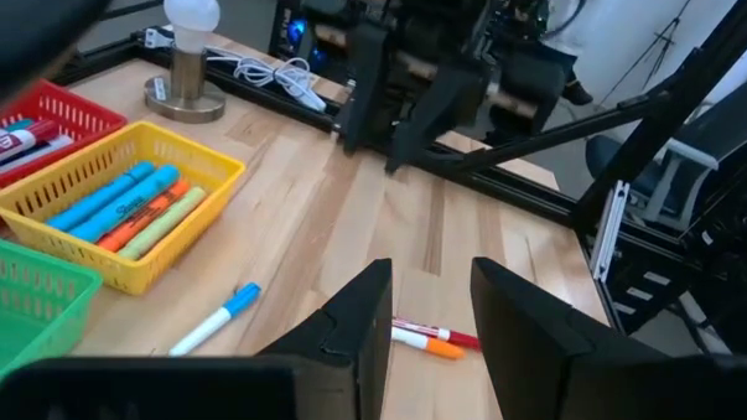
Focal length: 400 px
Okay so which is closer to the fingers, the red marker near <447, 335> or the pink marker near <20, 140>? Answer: red marker
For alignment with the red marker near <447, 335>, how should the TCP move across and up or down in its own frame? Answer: 3.5 cm right, then 18.7 cm down
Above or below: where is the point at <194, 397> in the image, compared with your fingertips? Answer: below
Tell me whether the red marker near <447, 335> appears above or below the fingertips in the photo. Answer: below
